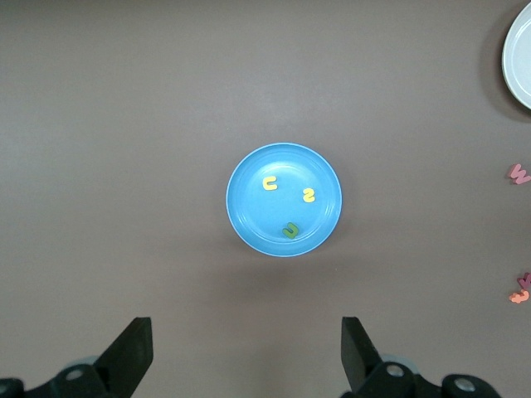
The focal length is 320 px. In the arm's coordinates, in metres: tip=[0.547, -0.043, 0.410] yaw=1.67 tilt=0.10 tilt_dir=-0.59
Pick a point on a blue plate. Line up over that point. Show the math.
Blue plate: at (284, 188)
Where the gripper would land: (276, 200)
Offset right in the picture ≈ 0.014 m
Offset up in the picture ≈ 0.020 m
Picture right, in the arm's axes = (cos(yaw), sin(yaw)) = (cos(1.67), sin(1.67)) = (-0.099, 0.995)
Picture up, in the arm's axes = (-sin(yaw), cos(yaw)) = (-0.995, -0.099)
Move = offset right * picture right + offset up * picture up = 0.014 * (-0.099, 0.995) + 0.020 * (-0.995, -0.099) = (-0.021, 0.012) m
New position = tip + move = (0.547, -0.043) + (-0.021, 0.012) = (0.526, -0.031) m
Length of the move = sqrt((-0.021)^2 + 0.012^2) = 0.024 m
Lined up already (within 0.02 m)? 0.024 >= 0.02, so no
